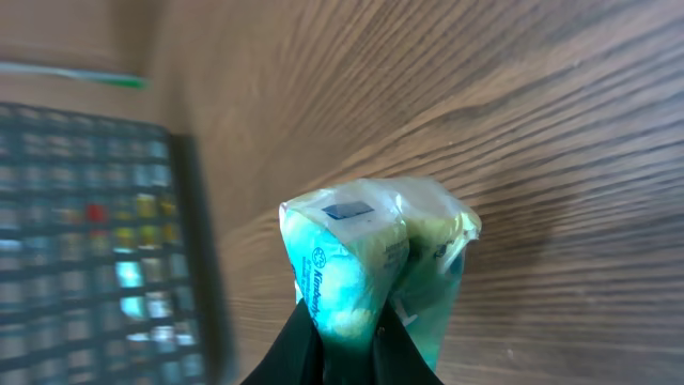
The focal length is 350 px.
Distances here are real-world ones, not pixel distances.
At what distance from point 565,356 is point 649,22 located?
4.75 inches

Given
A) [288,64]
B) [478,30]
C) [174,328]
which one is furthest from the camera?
[174,328]

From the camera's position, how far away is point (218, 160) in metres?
0.405

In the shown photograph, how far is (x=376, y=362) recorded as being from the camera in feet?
0.207

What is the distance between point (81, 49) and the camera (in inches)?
24.56

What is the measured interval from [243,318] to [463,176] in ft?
1.028

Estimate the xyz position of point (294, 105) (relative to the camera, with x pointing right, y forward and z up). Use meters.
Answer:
(-0.038, 0.272, 0.069)

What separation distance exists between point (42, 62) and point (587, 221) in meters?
0.855

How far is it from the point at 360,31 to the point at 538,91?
0.114 metres

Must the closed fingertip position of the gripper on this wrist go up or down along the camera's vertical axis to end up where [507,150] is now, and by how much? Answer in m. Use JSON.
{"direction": "up", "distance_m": 0.052}

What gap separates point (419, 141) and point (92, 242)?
0.334 meters

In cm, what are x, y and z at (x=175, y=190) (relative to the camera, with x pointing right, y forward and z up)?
(-19.9, 41.0, 0.3)

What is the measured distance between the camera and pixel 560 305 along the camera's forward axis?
0.135 m

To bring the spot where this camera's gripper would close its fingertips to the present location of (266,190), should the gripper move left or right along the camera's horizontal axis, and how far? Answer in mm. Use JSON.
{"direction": "left", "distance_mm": 69}

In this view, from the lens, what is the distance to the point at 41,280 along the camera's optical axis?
304 mm

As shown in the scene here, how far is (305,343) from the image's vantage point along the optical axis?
0.223 ft

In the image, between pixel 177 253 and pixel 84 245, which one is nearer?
pixel 84 245

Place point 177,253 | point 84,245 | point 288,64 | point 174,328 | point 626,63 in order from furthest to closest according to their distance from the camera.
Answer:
point 177,253 > point 174,328 > point 84,245 > point 288,64 > point 626,63

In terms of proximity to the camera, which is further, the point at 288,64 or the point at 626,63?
the point at 288,64

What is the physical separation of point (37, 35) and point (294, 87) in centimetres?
58.4

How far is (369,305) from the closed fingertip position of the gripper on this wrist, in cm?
2.8

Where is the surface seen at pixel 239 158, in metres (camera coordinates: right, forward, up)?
(-0.107, 0.359, 0.035)

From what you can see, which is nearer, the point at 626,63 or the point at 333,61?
the point at 626,63

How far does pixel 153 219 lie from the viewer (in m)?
0.381

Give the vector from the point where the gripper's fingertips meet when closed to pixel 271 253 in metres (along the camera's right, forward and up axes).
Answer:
(-0.064, 0.223, -0.022)

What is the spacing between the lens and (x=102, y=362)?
0.314m

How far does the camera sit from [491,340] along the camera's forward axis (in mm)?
158
